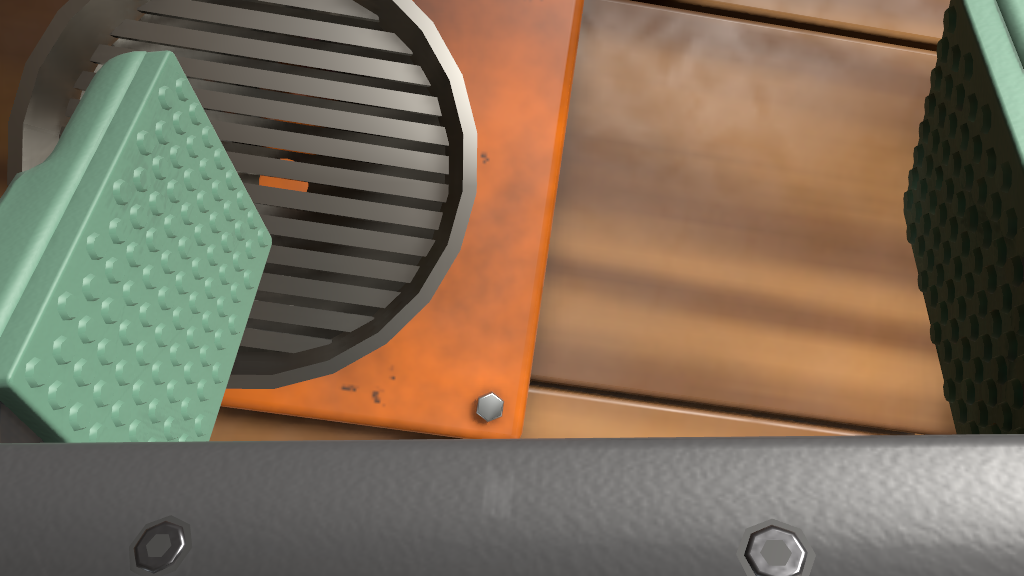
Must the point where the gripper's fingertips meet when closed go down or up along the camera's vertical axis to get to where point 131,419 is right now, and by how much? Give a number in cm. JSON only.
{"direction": "down", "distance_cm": 3.7}

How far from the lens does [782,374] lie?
1.306 feet

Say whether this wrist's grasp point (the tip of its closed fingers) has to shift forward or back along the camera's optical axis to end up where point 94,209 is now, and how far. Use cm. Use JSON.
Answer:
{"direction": "back", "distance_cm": 2.4}

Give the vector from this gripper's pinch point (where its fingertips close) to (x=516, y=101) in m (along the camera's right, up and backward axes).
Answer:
(-0.004, 0.053, -0.249)

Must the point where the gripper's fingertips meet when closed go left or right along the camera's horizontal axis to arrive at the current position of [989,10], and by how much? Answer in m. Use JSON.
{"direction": "right", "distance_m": 0.046}

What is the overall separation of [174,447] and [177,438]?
0.050m

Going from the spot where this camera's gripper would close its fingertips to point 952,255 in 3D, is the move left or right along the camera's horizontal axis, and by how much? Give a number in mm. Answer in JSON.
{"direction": "right", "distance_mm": 46}

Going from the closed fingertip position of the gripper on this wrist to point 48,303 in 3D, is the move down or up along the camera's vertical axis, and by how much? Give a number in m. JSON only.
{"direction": "down", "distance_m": 0.023}

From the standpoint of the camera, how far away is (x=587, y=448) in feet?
0.224

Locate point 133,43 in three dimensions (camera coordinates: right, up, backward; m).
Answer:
(-0.087, 0.056, -0.219)

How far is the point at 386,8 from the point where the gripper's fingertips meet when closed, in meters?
0.097

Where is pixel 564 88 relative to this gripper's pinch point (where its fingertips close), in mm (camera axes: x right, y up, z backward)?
(15, 59, -251)

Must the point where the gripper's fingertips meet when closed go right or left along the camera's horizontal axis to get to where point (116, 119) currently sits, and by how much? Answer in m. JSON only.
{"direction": "left", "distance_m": 0.054}

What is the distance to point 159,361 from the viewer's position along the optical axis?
0.384 ft

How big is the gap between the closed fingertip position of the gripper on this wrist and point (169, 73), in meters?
0.051

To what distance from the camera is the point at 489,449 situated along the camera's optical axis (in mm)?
70

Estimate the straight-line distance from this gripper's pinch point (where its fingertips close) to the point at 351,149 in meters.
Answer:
0.097

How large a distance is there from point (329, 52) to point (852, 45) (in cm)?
26.6

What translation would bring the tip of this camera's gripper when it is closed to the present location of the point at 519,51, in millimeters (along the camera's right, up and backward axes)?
(-3, 73, -249)

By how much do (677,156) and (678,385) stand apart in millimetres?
95
